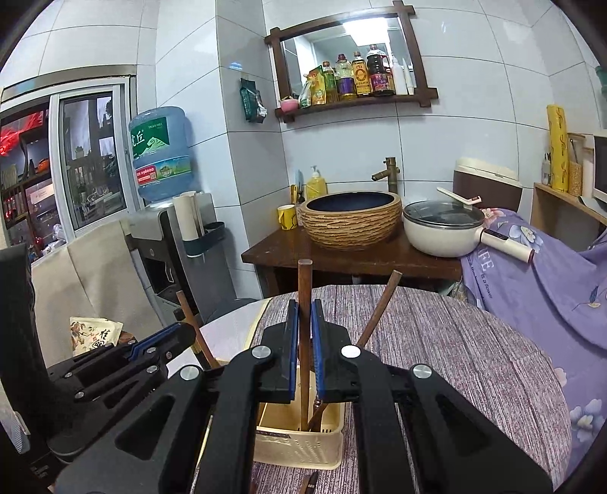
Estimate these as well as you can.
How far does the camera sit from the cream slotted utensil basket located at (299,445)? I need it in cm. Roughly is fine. 15 centimeters
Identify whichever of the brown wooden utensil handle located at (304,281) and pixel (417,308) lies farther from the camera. Pixel (417,308)
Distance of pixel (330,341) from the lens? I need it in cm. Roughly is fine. 9 centimeters
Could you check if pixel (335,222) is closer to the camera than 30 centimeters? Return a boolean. False
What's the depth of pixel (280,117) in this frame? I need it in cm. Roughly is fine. 106 centimeters
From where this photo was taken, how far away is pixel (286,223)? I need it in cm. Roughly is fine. 110 centimeters
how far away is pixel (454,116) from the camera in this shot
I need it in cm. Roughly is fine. 74 centimeters
